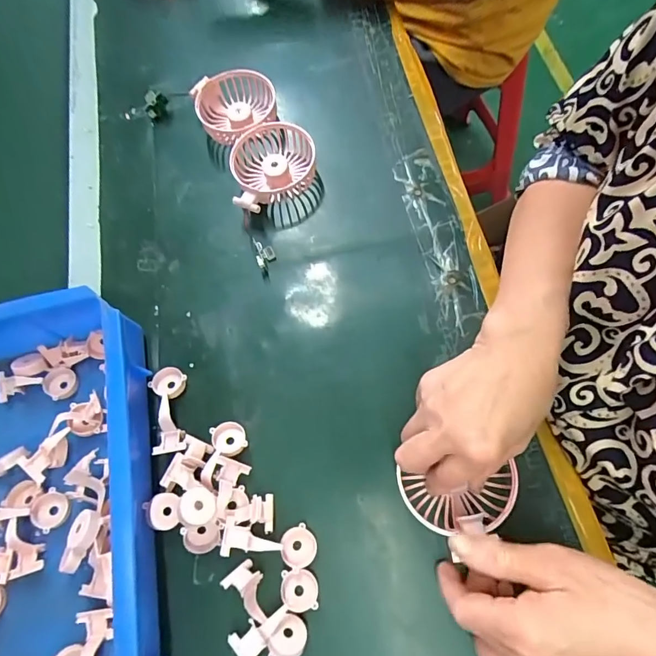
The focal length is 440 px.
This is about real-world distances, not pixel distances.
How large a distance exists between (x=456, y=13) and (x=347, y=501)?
25.86 inches

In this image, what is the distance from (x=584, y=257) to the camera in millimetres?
296

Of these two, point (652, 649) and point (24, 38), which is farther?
point (24, 38)

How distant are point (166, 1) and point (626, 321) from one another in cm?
67.2

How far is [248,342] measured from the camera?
0.418 m

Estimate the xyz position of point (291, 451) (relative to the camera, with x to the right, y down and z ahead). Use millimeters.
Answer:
(-32, 109, 385)

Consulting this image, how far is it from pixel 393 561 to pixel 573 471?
0.532 feet

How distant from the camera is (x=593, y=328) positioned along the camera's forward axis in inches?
12.32

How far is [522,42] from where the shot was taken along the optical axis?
70.7 centimetres

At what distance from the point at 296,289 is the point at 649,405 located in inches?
11.65

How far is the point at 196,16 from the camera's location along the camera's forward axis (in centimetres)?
60.0

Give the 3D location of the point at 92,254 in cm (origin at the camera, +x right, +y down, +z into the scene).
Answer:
(-25.8, -8.1, 47.8)

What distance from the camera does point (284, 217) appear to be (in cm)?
47.6

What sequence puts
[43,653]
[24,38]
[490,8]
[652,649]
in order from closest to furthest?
[652,649] → [43,653] → [490,8] → [24,38]

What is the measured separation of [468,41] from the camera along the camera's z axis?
25.90 inches

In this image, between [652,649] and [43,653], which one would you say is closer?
[652,649]

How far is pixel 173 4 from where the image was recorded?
0.587 m

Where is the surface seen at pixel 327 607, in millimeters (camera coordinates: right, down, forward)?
(0, 214, 335)

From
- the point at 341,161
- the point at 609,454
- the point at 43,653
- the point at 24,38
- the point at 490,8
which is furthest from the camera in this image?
the point at 24,38

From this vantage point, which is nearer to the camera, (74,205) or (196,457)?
(196,457)

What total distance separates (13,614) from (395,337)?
0.400m

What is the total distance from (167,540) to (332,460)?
0.151 metres

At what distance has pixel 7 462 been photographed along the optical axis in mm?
377
